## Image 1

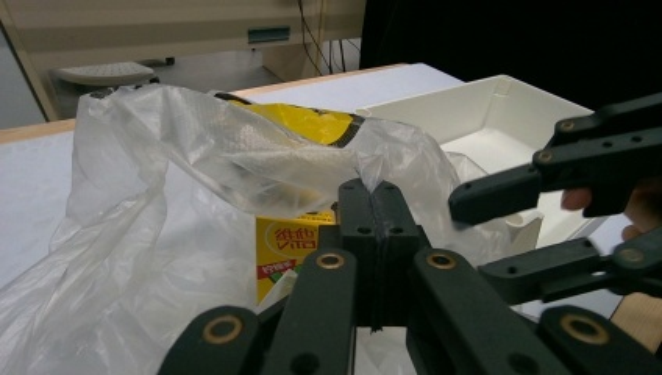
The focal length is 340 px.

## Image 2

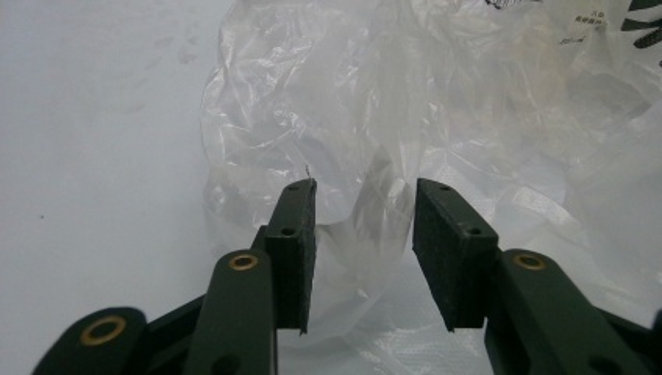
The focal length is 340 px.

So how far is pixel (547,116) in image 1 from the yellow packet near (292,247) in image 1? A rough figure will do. approx. 430 mm
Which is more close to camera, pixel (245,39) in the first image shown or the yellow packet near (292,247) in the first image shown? the yellow packet near (292,247) in the first image shown
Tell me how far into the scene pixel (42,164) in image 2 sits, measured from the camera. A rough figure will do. approx. 178 mm
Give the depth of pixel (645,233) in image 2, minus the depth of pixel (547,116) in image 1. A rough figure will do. -304 mm
